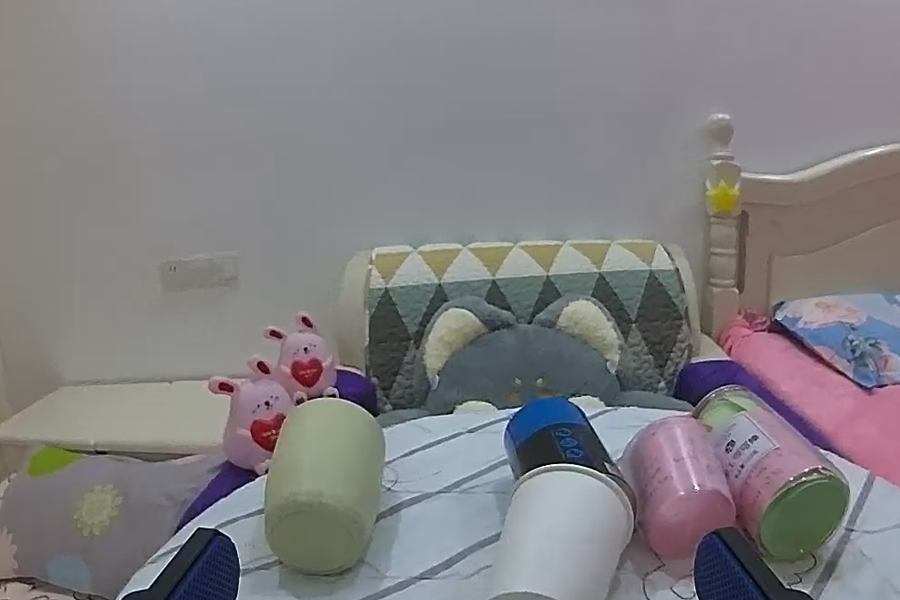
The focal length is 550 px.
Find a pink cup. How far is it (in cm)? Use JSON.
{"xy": [671, 464], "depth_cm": 30.4}
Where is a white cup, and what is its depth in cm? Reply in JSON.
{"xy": [566, 533], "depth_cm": 25.0}
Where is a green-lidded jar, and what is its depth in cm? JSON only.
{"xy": [790, 501], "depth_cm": 26.8}
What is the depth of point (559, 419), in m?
0.360
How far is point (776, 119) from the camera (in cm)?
108.0
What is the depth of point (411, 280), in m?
1.128
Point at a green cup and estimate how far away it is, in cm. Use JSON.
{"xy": [323, 480], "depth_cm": 30.6}
